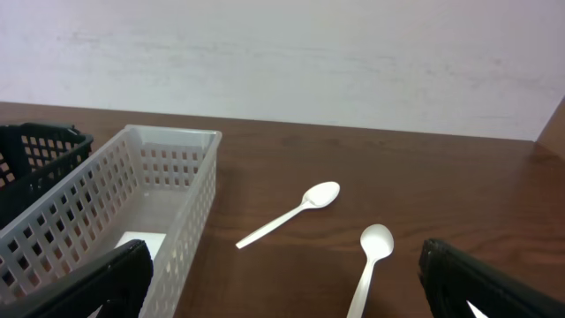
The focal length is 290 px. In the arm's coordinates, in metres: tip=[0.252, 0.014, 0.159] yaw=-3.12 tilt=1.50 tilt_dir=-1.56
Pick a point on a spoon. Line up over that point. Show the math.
Spoon: at (319, 197)
Going straight down, the gripper lands: below the picture
Gap right in the picture ~ 0.059 m
Gap up in the picture ~ 0.252 m
Picture right, in the arm's axes = (cos(yaw), sin(yaw)) = (cos(-3.12), sin(-3.12)) = (-1.000, -0.022)
Picture up, in the arm's axes = (-sin(yaw), cos(yaw)) = (0.022, -1.000)
Move = gap right * picture right + gap up * picture up = 0.059 * (-1.000, -0.022) + 0.252 * (0.022, -1.000) = (-0.053, -0.253) m
Target = tip + move = (0.252, 0.014) + (-0.053, -0.253) = (0.199, -0.239) m
Length of the move = sqrt((-0.053)**2 + (-0.253)**2) = 0.258 m
Lined up before moving (within 0.02 m)? 0.258 >= 0.02, so no
